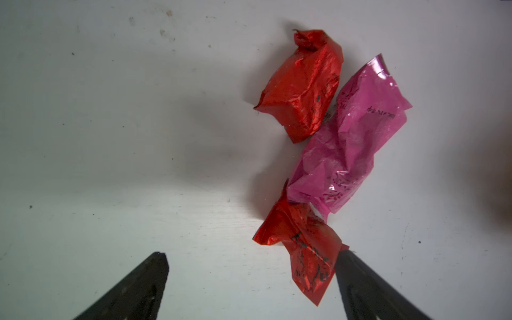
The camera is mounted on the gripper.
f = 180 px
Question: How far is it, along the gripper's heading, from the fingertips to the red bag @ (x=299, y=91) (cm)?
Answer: about 7.4 cm

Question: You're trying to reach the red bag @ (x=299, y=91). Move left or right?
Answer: right

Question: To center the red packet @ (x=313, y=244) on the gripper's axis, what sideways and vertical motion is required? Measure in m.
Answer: right: 0.043 m; down: 0.024 m

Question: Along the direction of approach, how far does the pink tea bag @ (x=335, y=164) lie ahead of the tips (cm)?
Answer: about 5.6 cm

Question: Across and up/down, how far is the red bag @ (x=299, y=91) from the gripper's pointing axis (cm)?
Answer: right: 3.3 cm; up: 7.0 cm

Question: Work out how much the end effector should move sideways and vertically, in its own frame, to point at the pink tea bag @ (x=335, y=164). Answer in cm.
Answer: right: 6.1 cm; up: 2.3 cm

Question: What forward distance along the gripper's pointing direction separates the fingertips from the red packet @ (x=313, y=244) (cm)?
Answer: about 2.8 cm

